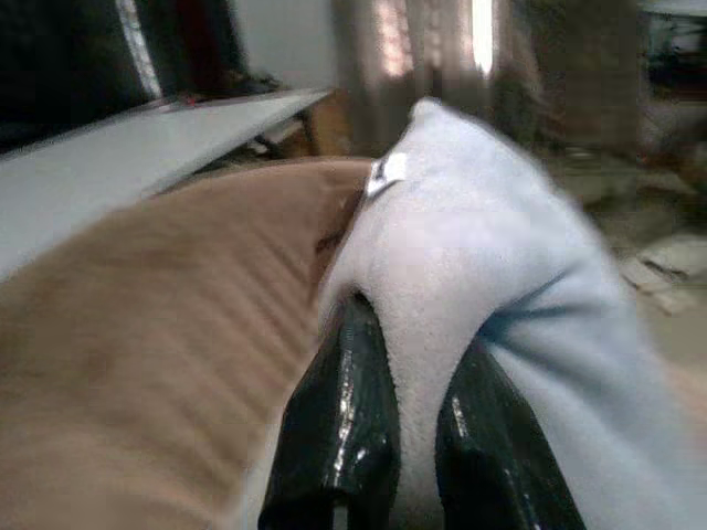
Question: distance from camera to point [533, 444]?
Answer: 6.1 cm

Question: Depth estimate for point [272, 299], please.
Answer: 54.1 cm

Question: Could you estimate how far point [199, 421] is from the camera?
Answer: 41.3 cm

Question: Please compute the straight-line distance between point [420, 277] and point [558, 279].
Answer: 4.6 cm

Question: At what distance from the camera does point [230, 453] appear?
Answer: 42.0 cm

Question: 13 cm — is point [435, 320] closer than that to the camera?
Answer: yes

